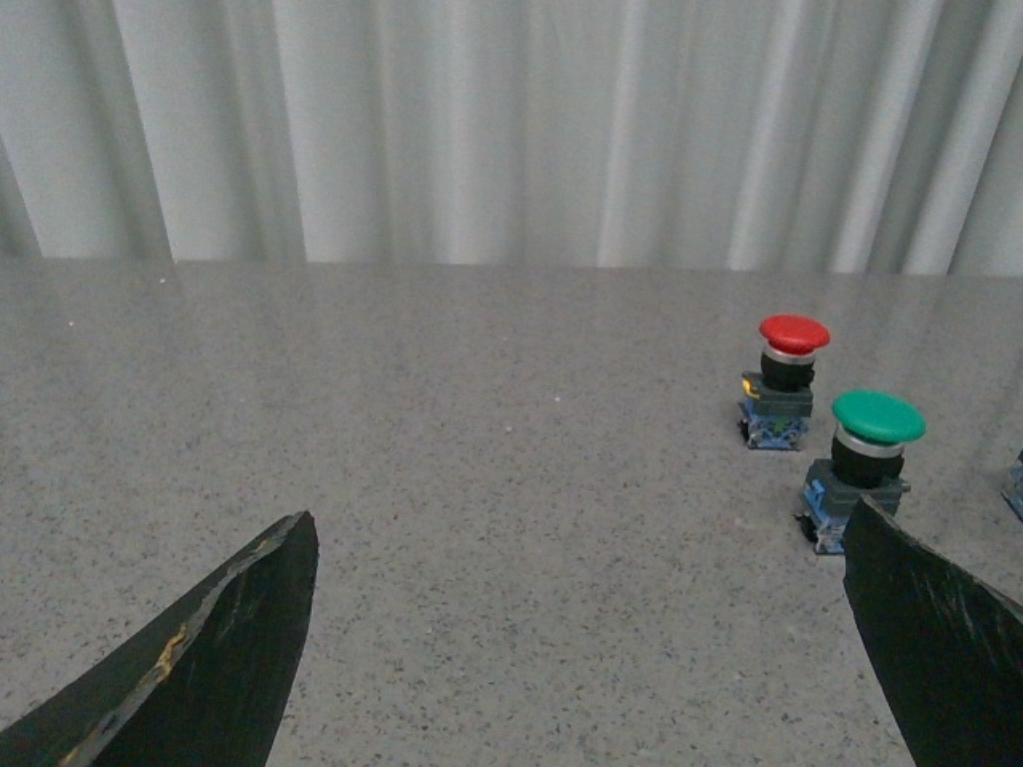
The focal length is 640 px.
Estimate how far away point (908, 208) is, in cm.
67.9
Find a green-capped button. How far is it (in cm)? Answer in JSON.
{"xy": [875, 416], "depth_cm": 28.7}
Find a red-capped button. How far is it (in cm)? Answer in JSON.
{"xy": [793, 334], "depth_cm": 35.6}
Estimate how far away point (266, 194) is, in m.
0.692
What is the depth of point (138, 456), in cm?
37.7
